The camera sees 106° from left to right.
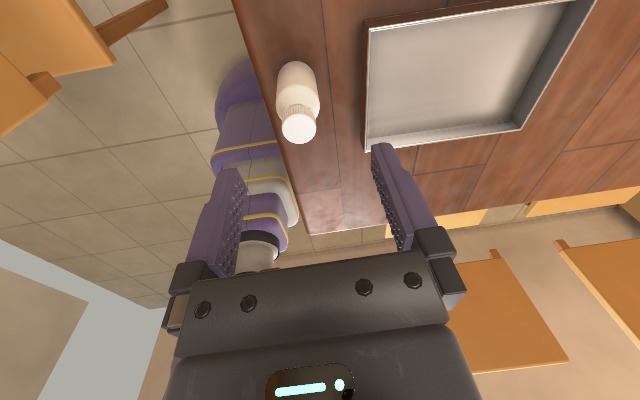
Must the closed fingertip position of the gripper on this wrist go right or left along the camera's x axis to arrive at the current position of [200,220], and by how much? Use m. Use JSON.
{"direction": "left", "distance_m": 0.043}

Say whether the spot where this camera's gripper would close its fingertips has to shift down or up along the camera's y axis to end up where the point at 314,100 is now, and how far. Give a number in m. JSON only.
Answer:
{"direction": "up", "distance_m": 0.082}

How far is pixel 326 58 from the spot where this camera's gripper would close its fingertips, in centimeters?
21.3

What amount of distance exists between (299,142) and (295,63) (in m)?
0.106

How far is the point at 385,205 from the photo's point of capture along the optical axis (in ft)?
0.355

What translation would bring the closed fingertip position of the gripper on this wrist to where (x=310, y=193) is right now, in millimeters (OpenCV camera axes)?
(-10, 5, 320)

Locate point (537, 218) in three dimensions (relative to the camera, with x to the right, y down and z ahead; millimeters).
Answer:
(1824, 155, 2031)

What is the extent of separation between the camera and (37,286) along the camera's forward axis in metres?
2.098

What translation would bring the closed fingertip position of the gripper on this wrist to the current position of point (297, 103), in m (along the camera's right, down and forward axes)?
(-0.013, -0.072, 0.096)

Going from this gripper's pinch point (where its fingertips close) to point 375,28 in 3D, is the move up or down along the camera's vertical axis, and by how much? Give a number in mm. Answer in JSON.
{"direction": "up", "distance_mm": 148}

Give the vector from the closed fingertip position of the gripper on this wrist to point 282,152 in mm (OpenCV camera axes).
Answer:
(-51, -57, 249)

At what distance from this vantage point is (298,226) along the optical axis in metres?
1.826

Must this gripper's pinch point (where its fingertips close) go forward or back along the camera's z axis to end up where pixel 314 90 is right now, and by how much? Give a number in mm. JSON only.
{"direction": "forward", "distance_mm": 117}

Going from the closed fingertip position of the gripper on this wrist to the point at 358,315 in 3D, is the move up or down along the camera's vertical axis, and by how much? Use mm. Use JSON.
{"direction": "down", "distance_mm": 46}

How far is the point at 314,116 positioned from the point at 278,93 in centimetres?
4.6

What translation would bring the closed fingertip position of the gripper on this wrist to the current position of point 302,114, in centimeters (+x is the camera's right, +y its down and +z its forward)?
(-0.8, -5.8, 8.4)

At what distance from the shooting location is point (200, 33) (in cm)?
88.7

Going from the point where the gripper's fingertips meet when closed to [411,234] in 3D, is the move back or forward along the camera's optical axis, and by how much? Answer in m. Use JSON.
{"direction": "back", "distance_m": 0.044}

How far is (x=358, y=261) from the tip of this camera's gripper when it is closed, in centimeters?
7.1

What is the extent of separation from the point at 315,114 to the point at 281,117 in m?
0.035
